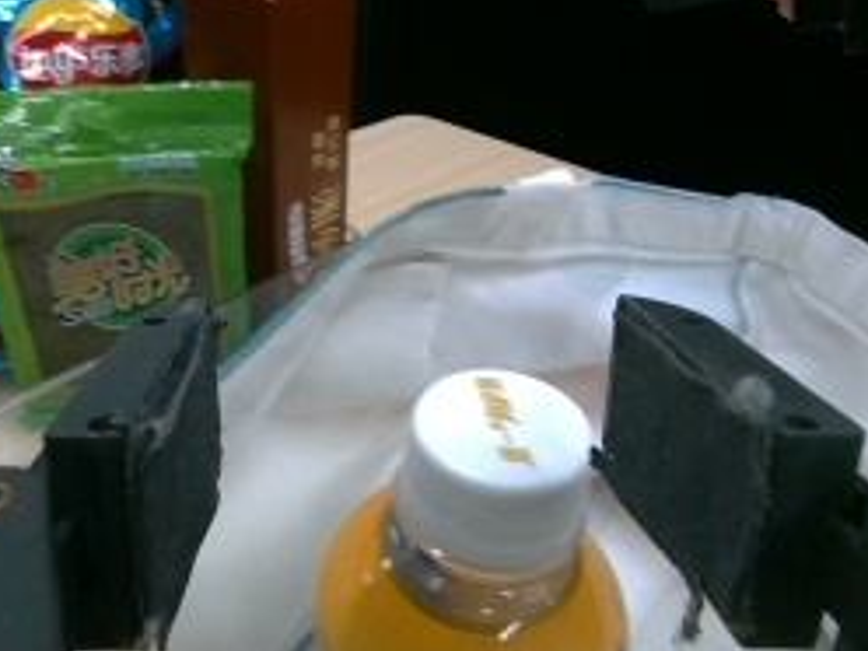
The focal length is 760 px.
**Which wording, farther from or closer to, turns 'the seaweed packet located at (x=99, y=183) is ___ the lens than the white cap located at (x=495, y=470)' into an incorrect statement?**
closer to

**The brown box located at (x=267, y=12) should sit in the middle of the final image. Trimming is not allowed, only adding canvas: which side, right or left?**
left

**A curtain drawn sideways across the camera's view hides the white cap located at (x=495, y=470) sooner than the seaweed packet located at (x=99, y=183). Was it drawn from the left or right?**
right

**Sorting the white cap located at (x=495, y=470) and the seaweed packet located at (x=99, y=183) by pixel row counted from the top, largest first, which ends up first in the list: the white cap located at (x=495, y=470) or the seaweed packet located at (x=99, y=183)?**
the white cap

